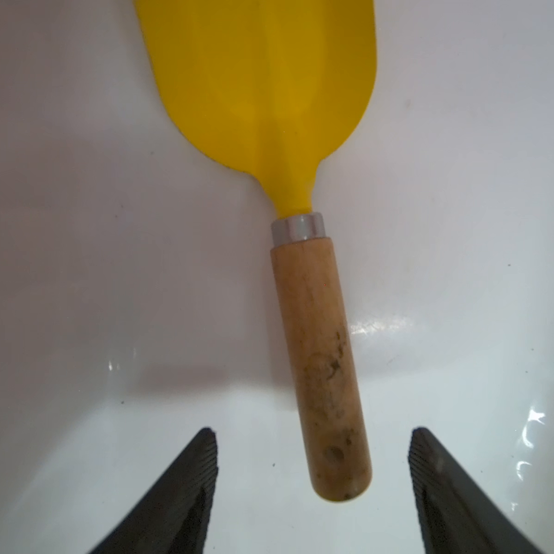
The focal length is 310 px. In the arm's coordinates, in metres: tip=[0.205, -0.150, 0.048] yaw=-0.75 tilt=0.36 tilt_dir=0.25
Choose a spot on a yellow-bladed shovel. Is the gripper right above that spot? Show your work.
Yellow-bladed shovel: pixel (317, 364)
Where the gripper would land: (309, 436)
Offset right in the image ≈ 0.003 m
Offset up in the image ≈ 0.022 m
Image right, in the arm's axes = (cos(yaw), sin(yaw)) = (cos(-0.75), sin(-0.75)) = (0.732, -0.682)
Image up, in the arm's axes = (-sin(yaw), cos(yaw)) = (0.682, 0.732)
Move = offset right × image right + offset up × image up = 0.003 × (0.732, -0.682) + 0.022 × (0.682, 0.732) = (0.017, 0.014) m
Target = tip + move = (0.205, -0.150) + (0.017, 0.014) = (0.222, -0.136) m
Distance to move = √(0.017² + 0.014²) = 0.022 m
Lined up (within 0.02 m)? 0.022 ≥ 0.02, so no
